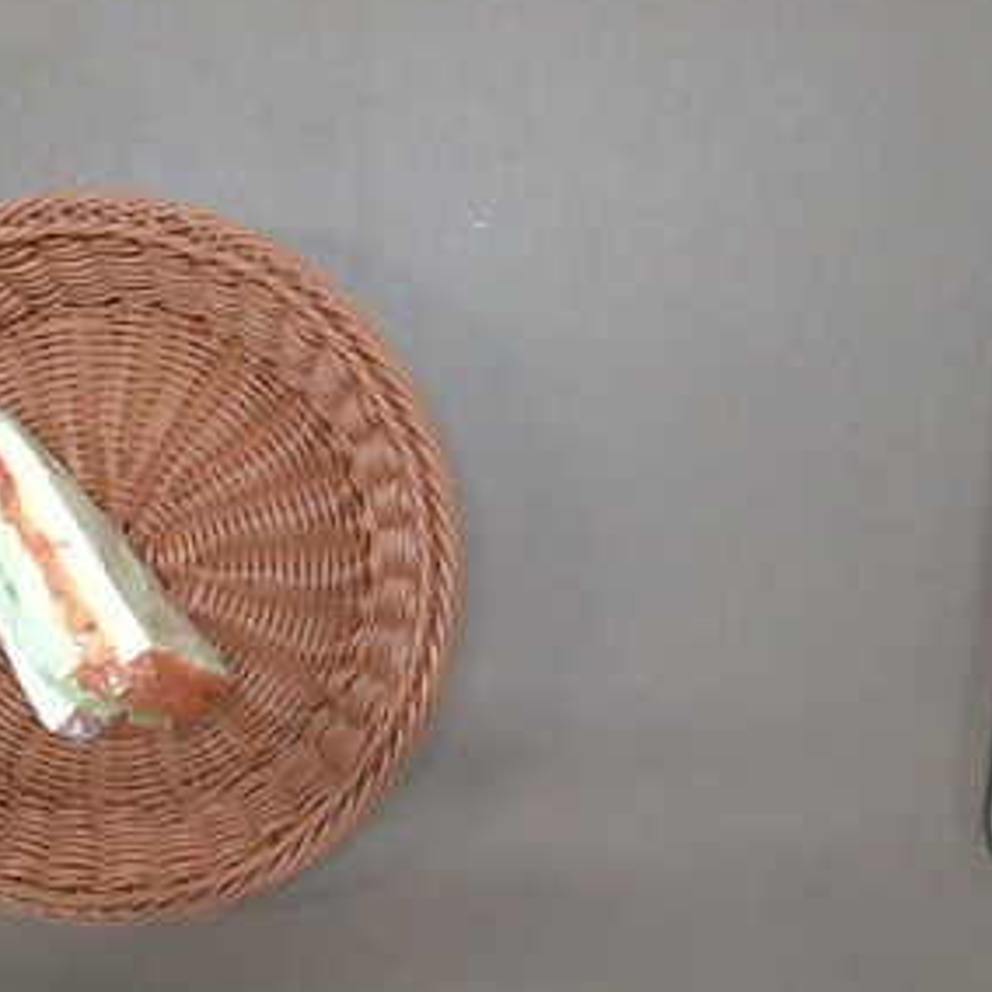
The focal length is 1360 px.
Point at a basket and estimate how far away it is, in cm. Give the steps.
Location: (337, 536)
Edge pixels: (97, 193), (97, 920)
Apparent size = 920 - 193 = 727 px
True size ~ 29.2 cm
Distance = focal length * true size / apparent size = 1360 * 29.2 / 727 = 54.6 cm
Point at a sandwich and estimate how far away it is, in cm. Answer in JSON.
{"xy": [71, 578], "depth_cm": 49.8}
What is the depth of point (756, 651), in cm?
59.7
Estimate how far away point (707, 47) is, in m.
0.551
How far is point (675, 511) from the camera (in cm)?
58.7
